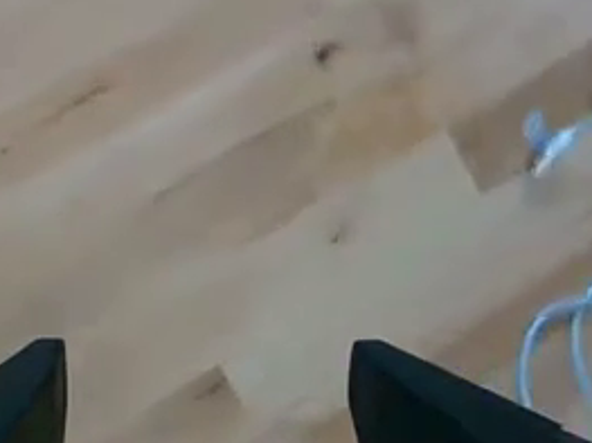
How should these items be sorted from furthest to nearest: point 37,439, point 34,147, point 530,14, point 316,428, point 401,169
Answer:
point 530,14, point 401,169, point 316,428, point 34,147, point 37,439

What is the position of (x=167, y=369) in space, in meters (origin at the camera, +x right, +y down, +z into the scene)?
(-0.066, 0.076, 0.368)

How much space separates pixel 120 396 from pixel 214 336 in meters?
0.058

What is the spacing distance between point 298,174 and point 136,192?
8.9cm

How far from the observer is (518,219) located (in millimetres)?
446

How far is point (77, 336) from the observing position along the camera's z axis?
1.163ft

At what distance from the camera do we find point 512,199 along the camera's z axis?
44.6cm

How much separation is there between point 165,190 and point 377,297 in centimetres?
12.9

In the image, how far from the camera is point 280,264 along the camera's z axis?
0.395m

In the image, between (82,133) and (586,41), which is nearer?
(82,133)

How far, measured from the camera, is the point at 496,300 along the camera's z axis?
43.6 centimetres

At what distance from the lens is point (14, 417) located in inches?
2.82

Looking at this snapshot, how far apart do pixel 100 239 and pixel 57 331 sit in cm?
5.2

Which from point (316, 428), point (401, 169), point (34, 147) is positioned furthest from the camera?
point (401, 169)

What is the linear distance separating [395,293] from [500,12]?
17.7cm

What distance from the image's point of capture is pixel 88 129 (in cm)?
36.8

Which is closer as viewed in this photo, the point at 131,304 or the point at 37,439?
the point at 37,439

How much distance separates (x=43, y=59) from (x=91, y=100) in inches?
1.27

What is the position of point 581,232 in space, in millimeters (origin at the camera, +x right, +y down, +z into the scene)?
(159, 7, 459)

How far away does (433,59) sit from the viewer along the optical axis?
43.9cm

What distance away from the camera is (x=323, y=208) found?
407 millimetres

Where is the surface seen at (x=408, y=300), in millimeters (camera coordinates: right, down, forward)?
(59, 43, 418)

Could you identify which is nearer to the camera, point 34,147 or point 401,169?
point 34,147
